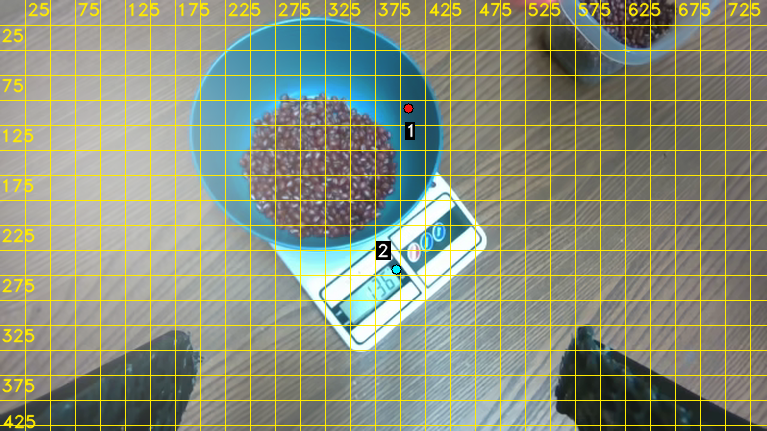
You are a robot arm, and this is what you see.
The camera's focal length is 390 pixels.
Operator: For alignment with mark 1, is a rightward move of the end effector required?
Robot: Yep
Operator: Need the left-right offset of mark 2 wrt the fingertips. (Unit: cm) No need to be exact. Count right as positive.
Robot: +1
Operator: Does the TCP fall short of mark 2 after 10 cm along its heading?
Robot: Yep
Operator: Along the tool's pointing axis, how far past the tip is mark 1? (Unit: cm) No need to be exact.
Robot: 24
